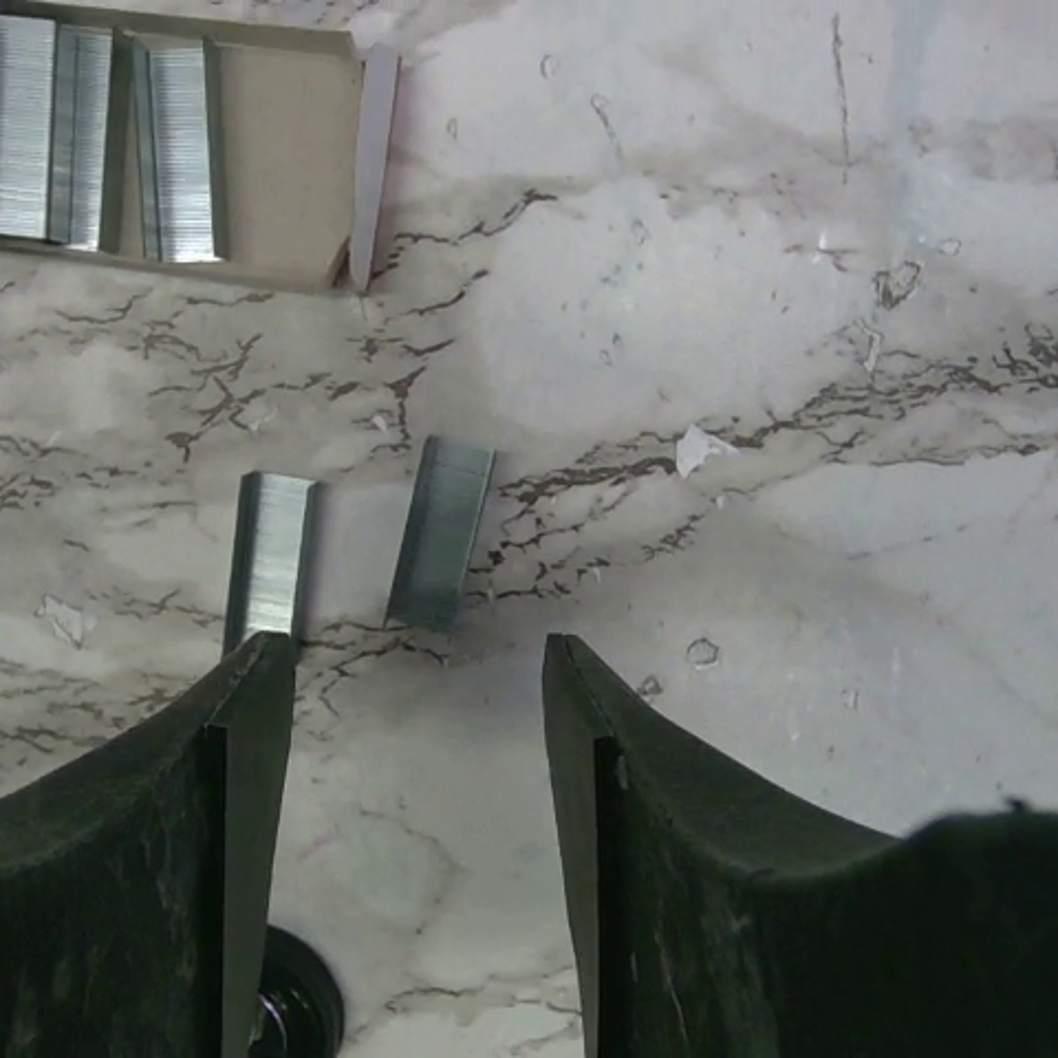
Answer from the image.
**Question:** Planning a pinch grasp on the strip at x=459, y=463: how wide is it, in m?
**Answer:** 0.013

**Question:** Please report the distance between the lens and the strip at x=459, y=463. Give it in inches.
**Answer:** 6.8

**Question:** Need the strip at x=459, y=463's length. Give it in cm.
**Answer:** 3.4

